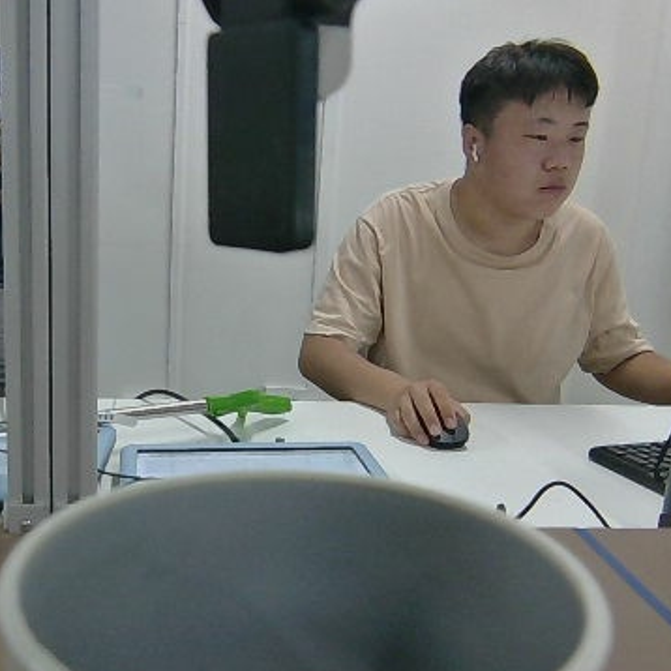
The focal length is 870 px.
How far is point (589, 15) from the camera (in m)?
2.446
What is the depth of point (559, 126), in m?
1.292
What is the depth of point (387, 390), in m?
1.293
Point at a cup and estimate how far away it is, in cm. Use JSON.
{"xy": [237, 640], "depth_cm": 16.3}
